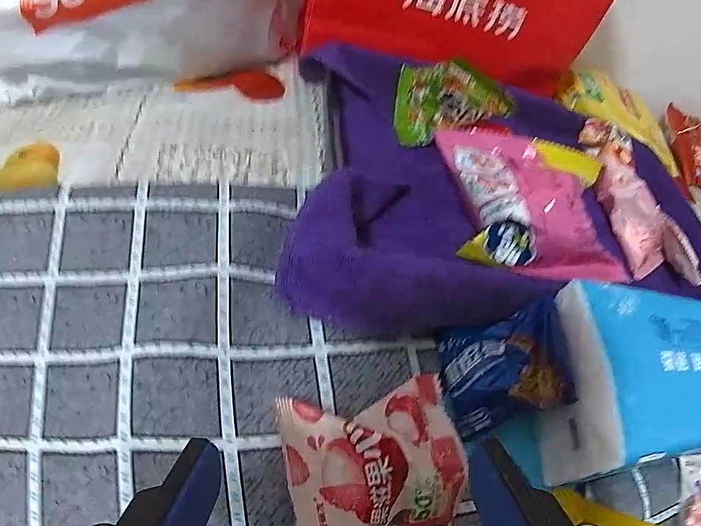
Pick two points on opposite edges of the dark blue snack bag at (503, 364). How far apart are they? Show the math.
Real size: about 4.3 cm
Edge pixels: (490, 325), (520, 414)
Size in the image = sqrt((520 - 490)^2 + (414 - 325)^2) = 94 px
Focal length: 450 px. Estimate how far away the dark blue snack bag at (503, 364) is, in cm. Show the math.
Depth = focal length * real size / size in the image = 450 * 4.3 / 94 = 20.6 cm
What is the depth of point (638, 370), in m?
0.165
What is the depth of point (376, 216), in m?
0.240
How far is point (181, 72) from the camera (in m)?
0.271
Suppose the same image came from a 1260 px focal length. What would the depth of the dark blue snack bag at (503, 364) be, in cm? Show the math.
Depth = focal length * real size / size in the image = 1260 * 4.3 / 94 = 57.6 cm
